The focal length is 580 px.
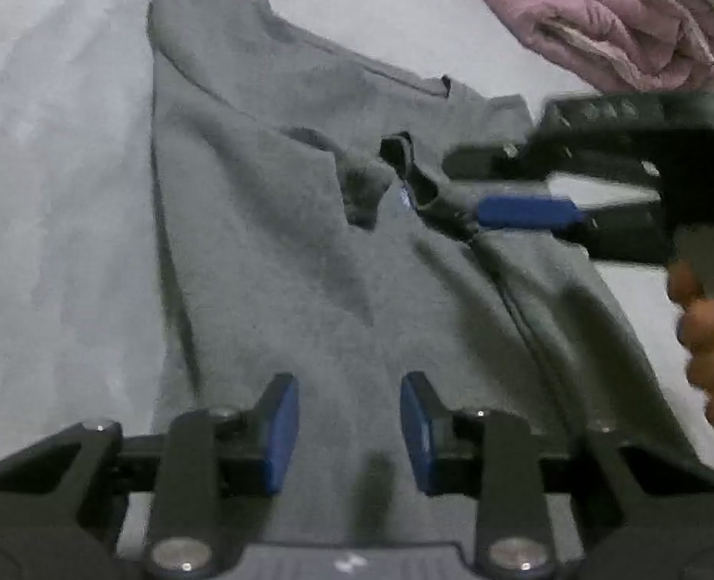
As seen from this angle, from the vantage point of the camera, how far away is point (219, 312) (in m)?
0.190

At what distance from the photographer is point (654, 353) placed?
347 millimetres

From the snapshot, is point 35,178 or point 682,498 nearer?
point 682,498

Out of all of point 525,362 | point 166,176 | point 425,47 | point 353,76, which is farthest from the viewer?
point 425,47

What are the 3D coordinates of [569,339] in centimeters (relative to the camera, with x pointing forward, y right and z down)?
(28.8, 11.2, 2.7)

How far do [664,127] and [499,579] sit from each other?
0.591ft

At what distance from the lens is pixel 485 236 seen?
31.8 cm

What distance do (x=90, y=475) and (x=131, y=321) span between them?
0.368 feet

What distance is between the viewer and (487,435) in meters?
0.098

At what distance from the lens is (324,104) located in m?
0.340

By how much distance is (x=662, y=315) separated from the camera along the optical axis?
0.396m

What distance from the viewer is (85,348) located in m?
0.165

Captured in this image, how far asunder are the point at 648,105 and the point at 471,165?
0.283ft

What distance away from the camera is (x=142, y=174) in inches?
8.99

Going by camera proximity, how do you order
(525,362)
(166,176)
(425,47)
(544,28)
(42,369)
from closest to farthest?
(42,369) → (166,176) → (525,362) → (425,47) → (544,28)

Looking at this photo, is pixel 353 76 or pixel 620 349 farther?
pixel 353 76

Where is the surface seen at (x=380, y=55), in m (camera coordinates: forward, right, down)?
(0.475, 0.021, -0.205)

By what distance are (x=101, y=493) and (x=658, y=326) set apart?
1.300 feet

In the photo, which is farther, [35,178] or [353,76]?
[353,76]

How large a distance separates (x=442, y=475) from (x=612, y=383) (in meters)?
0.215

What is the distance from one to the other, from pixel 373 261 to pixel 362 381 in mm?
76

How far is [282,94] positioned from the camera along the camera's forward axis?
0.324 metres

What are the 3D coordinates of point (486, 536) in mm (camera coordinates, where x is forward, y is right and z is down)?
(65, 16, 31)
